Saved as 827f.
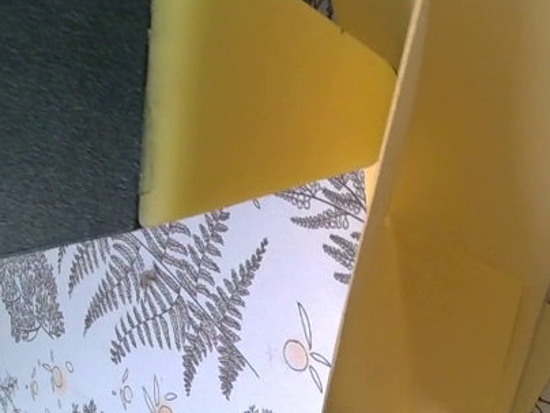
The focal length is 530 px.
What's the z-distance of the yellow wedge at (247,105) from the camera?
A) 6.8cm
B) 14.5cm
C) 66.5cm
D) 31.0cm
A

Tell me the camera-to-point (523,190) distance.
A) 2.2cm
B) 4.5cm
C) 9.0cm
C

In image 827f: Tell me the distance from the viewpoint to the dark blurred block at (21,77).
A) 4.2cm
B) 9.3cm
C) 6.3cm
C

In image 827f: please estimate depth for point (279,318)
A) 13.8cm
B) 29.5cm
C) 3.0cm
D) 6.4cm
A

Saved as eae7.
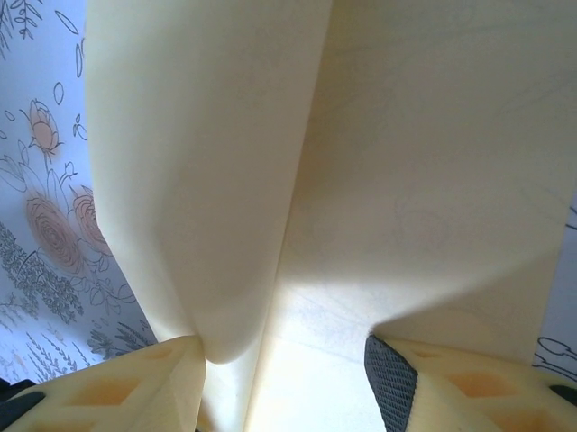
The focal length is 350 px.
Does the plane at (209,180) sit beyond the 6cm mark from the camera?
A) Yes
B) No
A

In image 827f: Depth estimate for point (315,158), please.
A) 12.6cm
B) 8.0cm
B

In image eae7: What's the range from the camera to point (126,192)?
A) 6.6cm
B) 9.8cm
B

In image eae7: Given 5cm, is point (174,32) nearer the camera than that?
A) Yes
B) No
B

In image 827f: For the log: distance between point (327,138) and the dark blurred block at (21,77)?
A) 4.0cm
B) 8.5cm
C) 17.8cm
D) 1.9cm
A

